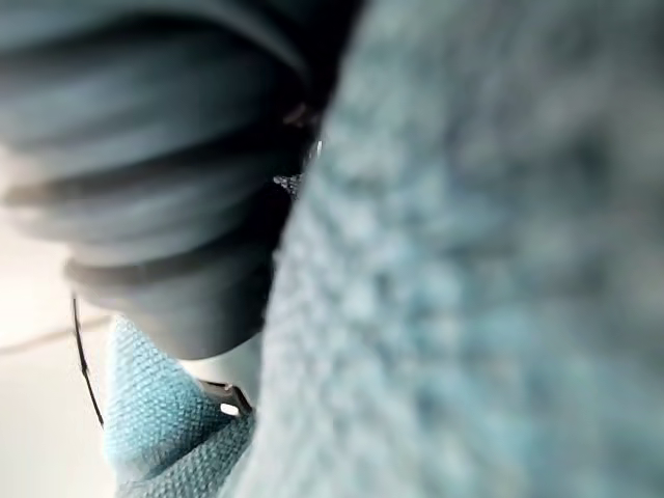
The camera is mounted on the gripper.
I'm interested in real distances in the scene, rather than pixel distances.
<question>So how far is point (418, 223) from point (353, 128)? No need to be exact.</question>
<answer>Estimated: 2 centimeters.</answer>
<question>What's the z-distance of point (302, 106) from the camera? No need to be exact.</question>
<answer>Point (302, 106) sits about 6 centimeters away.</answer>
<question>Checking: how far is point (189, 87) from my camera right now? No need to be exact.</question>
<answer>Approximately 7 centimeters.</answer>
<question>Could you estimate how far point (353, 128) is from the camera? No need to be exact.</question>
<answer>Approximately 5 centimeters.</answer>
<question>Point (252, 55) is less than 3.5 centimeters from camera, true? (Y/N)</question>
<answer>N.</answer>
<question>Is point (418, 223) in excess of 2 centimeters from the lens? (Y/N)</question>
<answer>Y.</answer>
